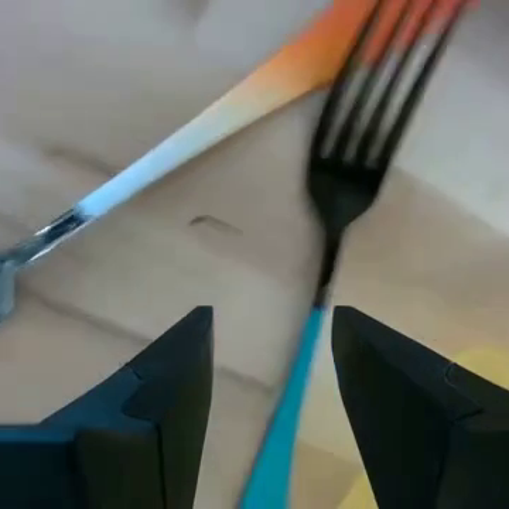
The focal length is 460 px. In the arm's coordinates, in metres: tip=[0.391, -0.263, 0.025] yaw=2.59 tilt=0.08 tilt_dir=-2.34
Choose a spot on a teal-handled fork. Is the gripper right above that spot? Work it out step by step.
Teal-handled fork: pixel (348, 190)
Spot straight below the gripper: (276, 296)
Offset right in the picture ≈ 0.019 m
Offset up in the picture ≈ 0.030 m
Picture right, in the arm's axes = (cos(yaw), sin(yaw)) = (cos(2.59), sin(2.59)) = (-0.852, 0.524)
Picture up, in the arm's axes = (-sin(yaw), cos(yaw)) = (-0.524, -0.852)
Move = offset right · picture right + offset up · picture up = 0.019 · (-0.852, 0.524) + 0.030 · (-0.524, -0.852) = (-0.032, -0.016) m
New position = tip + move = (0.391, -0.263) + (-0.032, -0.016) = (0.359, -0.279) m
Distance to move = √((-0.032)² + (-0.016)²) = 0.036 m
Lined up (within 0.02 m)? 0.036 ≥ 0.02, so no
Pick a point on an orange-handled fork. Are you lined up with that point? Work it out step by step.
Orange-handled fork: pixel (144, 168)
Spot straight below the gripper: (276, 296)
Offset right in the picture ≈ -0.035 m
Offset up in the picture ≈ 0.036 m
Picture right, in the arm's axes = (cos(yaw), sin(yaw)) = (cos(2.59), sin(2.59)) = (-0.852, 0.524)
Picture up, in the arm's axes = (-sin(yaw), cos(yaw)) = (-0.524, -0.852)
Move = offset right · picture right + offset up · picture up = -0.035 · (-0.852, 0.524) + 0.036 · (-0.524, -0.852) = (0.011, -0.049) m
New position = tip + move = (0.391, -0.263) + (0.011, -0.049) = (0.402, -0.312) m
Distance to move = √(0.011² + (-0.049)²) = 0.050 m
Lined up (within 0.02 m)? 0.050 ≥ 0.02, so no
